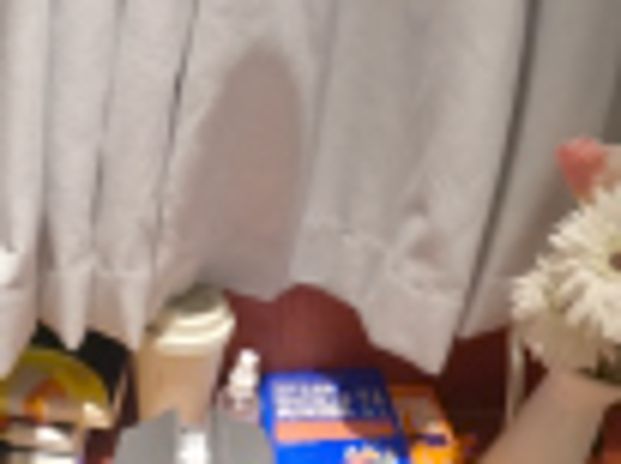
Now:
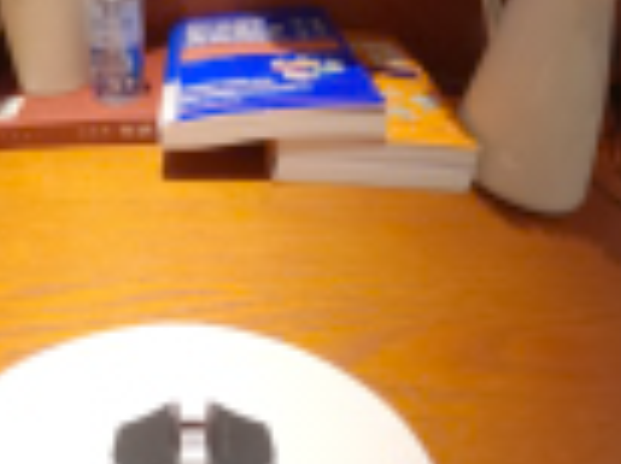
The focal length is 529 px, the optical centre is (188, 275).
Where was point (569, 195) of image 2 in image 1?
out of view
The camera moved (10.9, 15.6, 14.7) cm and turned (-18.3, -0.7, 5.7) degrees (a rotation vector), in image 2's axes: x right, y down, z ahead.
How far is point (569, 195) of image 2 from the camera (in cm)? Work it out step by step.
Same point in image 1: out of view, so can't triangulate
Estimated depth: about 31.8 cm
